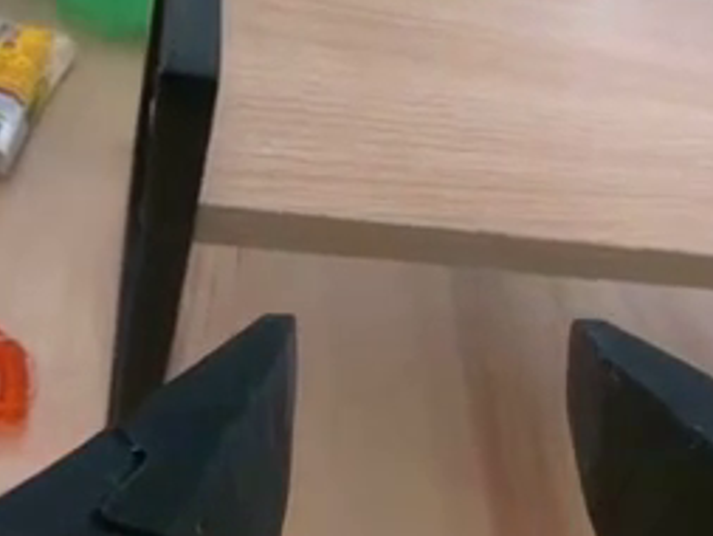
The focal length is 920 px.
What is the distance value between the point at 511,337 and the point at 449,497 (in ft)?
0.282

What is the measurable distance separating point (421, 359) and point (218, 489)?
298 millimetres

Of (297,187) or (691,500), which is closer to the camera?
(691,500)

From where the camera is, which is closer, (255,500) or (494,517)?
(255,500)

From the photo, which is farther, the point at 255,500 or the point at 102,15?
the point at 102,15

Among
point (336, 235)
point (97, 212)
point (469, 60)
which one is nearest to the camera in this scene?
point (336, 235)

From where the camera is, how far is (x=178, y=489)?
66 millimetres

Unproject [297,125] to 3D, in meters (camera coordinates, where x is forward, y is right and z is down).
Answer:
(0.206, -0.013, -0.033)

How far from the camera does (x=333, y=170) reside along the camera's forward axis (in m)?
0.198

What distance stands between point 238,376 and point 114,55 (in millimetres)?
403

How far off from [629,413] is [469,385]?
276 millimetres

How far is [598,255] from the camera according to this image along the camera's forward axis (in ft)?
0.671

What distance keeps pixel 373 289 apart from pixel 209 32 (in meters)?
0.231

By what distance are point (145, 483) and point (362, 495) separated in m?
0.259

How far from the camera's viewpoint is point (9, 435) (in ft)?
0.989

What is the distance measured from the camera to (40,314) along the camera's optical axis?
0.337 m

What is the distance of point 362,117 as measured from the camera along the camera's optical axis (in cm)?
21.4

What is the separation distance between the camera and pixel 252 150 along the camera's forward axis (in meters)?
0.196

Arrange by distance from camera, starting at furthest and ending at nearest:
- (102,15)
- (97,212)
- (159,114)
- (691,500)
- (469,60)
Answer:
(102,15)
(97,212)
(469,60)
(159,114)
(691,500)

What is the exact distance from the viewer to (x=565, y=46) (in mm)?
261

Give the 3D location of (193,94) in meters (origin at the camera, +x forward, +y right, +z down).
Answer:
(0.159, -0.029, -0.031)

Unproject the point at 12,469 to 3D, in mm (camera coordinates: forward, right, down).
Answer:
(294, -109, 63)

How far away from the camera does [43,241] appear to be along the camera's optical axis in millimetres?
361
